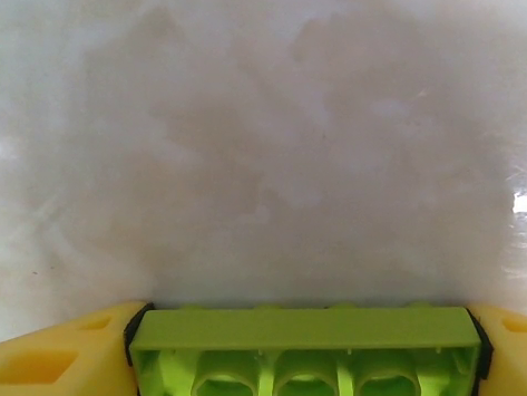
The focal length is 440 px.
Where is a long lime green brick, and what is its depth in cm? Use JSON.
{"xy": [341, 368], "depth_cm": 8.3}
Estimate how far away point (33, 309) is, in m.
0.089
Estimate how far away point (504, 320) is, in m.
0.082
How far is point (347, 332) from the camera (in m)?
0.079
